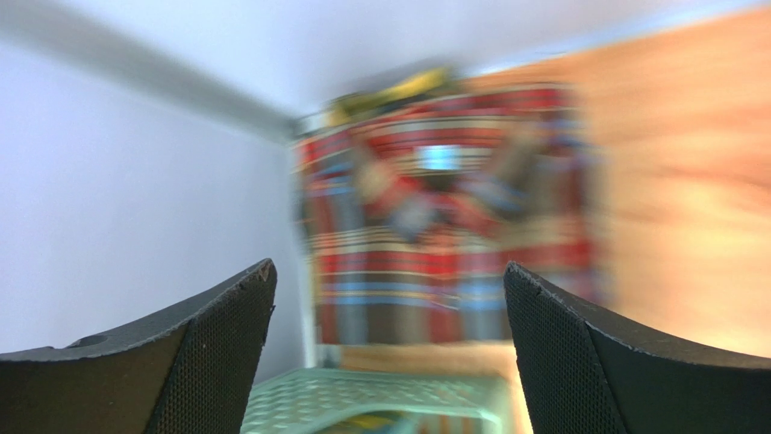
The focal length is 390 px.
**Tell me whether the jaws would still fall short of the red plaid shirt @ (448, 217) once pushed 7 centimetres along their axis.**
yes

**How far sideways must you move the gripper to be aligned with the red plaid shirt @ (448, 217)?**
56 millimetres to the right

